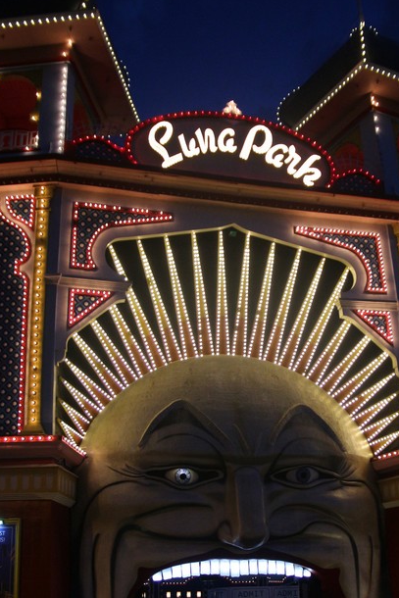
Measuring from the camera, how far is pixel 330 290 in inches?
707

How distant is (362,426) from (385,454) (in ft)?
3.12

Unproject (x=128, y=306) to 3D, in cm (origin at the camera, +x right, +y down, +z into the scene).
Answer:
(-156, 18, 1634)

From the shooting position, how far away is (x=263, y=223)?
1761 centimetres

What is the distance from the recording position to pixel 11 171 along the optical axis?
54.3ft

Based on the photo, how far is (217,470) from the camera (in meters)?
13.9

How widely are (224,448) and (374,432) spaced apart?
14.5 feet

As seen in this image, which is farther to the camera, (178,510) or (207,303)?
(207,303)

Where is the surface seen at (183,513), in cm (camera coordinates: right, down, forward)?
(-30, 407, 1361)

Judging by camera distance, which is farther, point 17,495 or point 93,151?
point 93,151

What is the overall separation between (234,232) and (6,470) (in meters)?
7.52

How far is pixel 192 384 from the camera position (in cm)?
1478

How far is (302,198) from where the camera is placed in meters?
17.8

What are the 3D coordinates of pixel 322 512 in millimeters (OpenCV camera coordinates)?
(2458, 4272, 14262)

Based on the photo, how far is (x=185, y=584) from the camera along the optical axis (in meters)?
28.8

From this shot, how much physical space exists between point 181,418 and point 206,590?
545 inches

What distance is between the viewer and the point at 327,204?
18.0m

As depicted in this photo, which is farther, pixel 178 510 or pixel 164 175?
pixel 164 175

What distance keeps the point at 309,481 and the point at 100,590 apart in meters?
4.54

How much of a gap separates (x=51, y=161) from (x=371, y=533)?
34.4 ft

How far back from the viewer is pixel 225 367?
15.2m
